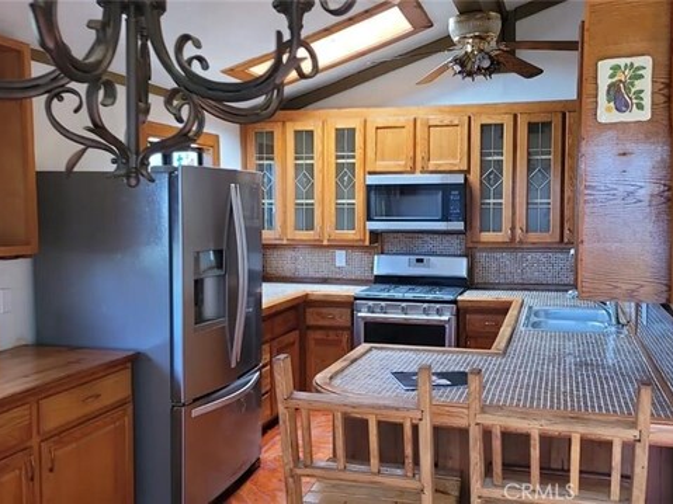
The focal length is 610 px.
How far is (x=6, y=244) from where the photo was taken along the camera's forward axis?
8.59 feet

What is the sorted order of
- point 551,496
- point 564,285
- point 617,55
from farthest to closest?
point 564,285, point 617,55, point 551,496

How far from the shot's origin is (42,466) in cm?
225

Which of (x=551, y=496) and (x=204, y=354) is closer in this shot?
(x=551, y=496)

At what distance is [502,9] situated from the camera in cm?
407

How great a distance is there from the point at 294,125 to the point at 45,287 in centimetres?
232

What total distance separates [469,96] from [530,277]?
1439 mm

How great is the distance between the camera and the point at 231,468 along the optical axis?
308 cm

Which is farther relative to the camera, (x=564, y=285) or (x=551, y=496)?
(x=564, y=285)

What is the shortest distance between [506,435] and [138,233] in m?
1.78

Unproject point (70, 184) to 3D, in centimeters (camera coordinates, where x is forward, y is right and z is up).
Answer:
(280, -119, 30)

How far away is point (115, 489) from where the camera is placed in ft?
8.65

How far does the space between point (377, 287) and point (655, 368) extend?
8.63 ft

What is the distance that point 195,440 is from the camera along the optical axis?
2793 millimetres

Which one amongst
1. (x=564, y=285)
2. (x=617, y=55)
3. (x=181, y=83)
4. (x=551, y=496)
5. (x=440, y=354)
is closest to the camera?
(x=181, y=83)

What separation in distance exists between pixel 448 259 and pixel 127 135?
3.62m

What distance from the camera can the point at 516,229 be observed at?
4.23 m

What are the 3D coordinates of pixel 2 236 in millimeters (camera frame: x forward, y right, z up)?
(2623, -1395, 65)

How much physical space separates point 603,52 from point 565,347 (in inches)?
49.8

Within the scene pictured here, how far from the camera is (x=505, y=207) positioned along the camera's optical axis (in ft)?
14.0

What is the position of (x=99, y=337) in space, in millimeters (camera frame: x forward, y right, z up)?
(2814, -1072, -388)

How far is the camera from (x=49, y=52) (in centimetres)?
96

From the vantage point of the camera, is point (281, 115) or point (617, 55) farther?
point (281, 115)
